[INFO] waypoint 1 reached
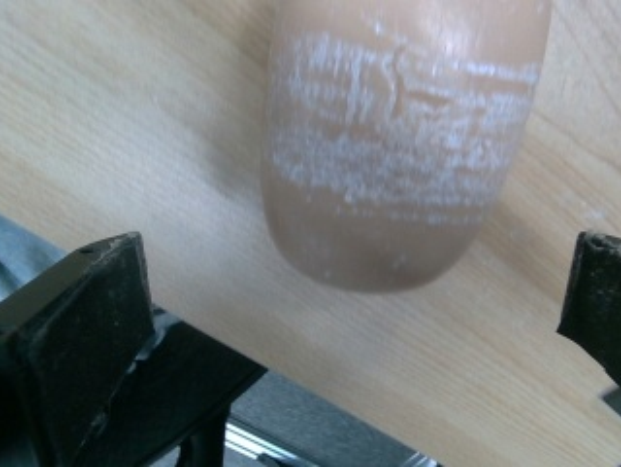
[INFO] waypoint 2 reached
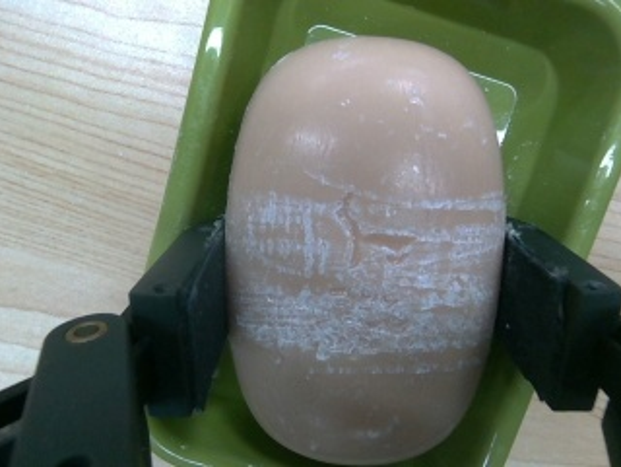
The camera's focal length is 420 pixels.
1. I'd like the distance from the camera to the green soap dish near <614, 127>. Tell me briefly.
Its depth is about 8.5 cm.
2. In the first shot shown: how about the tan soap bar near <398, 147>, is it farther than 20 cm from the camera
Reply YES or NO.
NO
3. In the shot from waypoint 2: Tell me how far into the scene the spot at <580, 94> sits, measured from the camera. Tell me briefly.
Roughly 9.5 cm from the viewpoint.
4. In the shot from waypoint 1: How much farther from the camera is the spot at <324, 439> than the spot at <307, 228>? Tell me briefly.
Just about 104.3 cm.
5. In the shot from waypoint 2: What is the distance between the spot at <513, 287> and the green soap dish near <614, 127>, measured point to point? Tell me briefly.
They're about 4.1 cm apart.
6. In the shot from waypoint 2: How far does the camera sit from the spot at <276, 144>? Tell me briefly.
Depth: 7.3 cm.
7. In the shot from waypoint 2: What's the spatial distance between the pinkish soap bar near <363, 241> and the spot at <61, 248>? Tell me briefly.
I'd say 10.1 cm.
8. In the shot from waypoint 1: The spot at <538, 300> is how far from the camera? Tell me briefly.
Looks like 13.2 cm.
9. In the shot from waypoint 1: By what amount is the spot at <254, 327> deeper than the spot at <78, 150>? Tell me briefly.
The spot at <254, 327> is 2.4 cm farther back.
